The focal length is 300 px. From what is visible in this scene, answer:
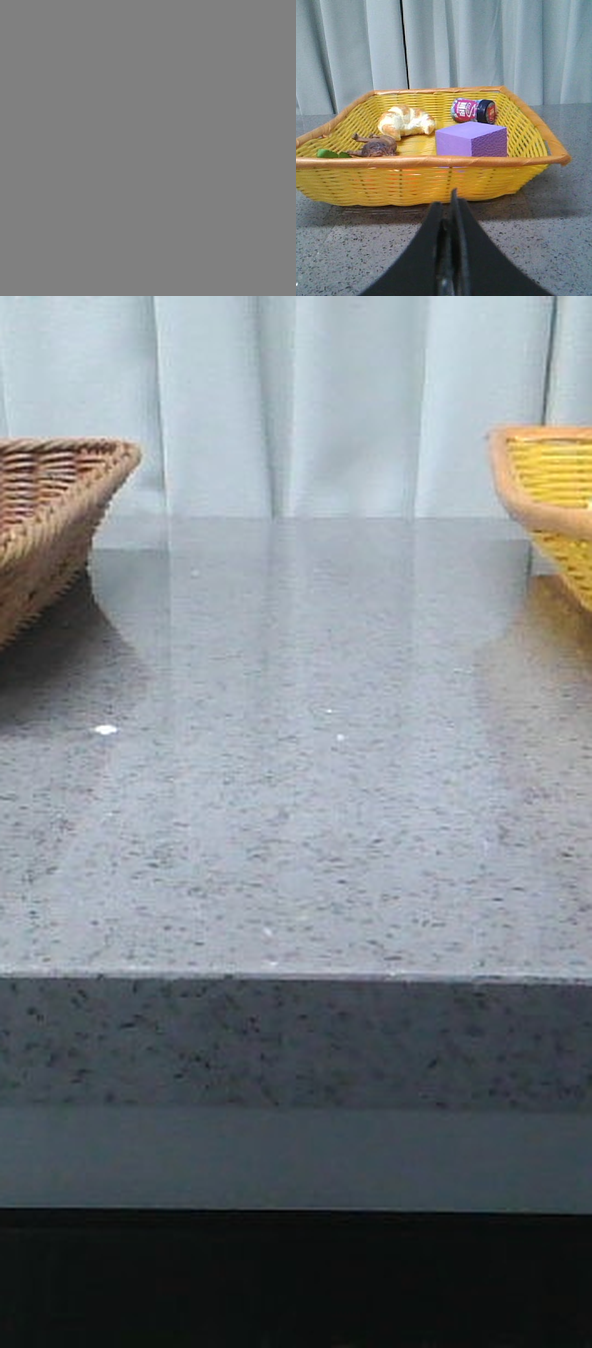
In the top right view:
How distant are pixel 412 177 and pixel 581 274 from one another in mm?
157

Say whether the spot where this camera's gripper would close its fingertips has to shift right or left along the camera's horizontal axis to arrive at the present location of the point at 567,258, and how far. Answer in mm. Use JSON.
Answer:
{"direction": "right", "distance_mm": 98}

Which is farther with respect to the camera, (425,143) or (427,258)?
(425,143)

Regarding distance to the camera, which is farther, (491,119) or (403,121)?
(491,119)

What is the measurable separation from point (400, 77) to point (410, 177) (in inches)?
20.06

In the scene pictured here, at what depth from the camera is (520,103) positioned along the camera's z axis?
471mm

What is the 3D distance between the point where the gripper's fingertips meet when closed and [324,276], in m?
0.178

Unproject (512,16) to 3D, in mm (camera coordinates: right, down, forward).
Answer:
(156, -299, 687)

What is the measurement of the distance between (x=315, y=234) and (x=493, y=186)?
0.585 feet

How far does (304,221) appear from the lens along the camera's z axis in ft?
1.055

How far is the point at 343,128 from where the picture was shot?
475mm

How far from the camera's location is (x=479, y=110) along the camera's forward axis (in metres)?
0.552

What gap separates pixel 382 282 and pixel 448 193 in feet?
0.765

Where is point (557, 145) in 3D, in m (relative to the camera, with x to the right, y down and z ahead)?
(0.108, -0.002, 0.291)

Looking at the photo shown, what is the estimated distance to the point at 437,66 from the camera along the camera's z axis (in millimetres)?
734

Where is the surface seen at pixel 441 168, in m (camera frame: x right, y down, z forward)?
(-0.002, 0.018, 0.272)

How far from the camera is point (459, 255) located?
0.079m

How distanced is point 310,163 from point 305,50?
1.824ft

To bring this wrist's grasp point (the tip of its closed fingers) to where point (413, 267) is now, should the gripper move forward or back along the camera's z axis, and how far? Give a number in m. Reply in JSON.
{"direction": "back", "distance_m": 0.045}

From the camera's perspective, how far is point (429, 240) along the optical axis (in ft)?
0.278

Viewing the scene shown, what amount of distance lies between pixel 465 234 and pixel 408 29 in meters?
0.688

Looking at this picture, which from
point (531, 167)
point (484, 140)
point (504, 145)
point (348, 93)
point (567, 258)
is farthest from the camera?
point (348, 93)

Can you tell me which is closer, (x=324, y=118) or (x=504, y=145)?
(x=504, y=145)

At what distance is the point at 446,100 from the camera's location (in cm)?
62.2

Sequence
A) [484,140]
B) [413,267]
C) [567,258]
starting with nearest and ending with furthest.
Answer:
[413,267]
[567,258]
[484,140]

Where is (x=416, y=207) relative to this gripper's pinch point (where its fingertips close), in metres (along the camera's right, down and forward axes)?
(-0.033, 0.036, 0.216)

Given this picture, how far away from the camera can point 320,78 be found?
74.9 cm
